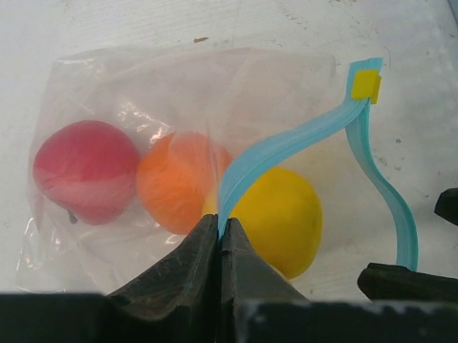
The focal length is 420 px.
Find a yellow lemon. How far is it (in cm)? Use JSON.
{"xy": [276, 210], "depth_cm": 23.1}
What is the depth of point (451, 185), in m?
0.332
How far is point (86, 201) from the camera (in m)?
0.288
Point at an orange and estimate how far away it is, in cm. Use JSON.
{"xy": [184, 162], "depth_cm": 28.1}
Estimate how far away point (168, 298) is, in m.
0.077
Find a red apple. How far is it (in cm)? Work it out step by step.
Pixel: (85, 161)
Endpoints: (46, 139), (133, 197)
Span in the image = √((133 - 46)² + (197 - 139)²) = 105 px
Real span ≈ 7.6 cm
Depth = focal length × real span / span in the image = 420 × 7.6 / 105 = 30.4 cm
